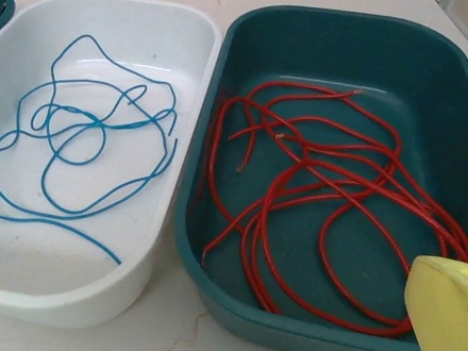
> how far ahead along the gripper direction is the white tray located at (14,294)
5.2 cm.
> In which direction and by how much should the end effector translate sideways to align with the white tray located at (14,294)?
Left by 7.5 cm.
> vertical offset, wrist-cam image, gripper line to the white tray located at (14,294)
Down by 6.4 cm.
